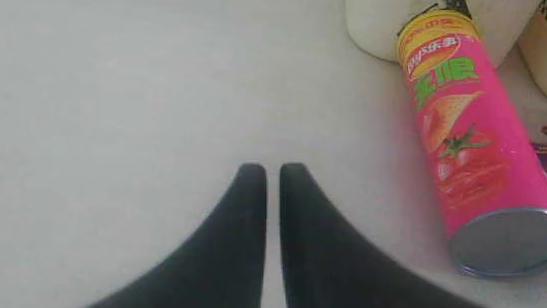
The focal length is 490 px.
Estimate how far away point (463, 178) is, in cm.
28.9
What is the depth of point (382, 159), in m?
0.37
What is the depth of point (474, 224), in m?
0.28
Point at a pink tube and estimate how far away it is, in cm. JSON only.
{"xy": [469, 138], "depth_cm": 30.5}
